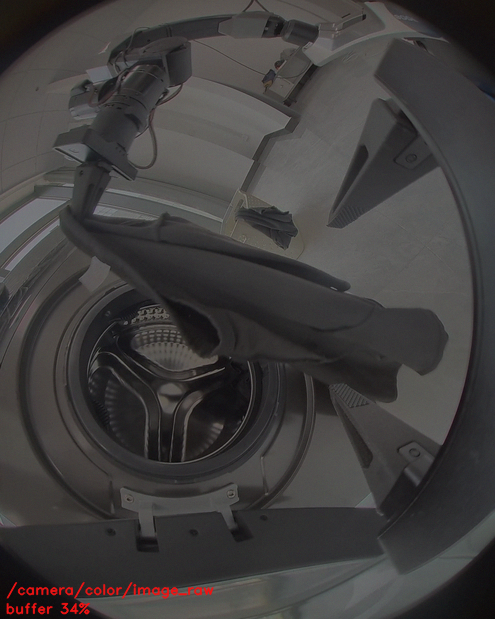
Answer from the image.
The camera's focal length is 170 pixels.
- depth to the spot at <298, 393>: 10.5 inches
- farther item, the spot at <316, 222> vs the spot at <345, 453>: the spot at <316, 222>
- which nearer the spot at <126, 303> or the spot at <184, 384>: the spot at <126, 303>
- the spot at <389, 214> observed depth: 14.8 inches
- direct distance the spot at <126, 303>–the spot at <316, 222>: 31.5 inches
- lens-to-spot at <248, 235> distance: 25.4 inches
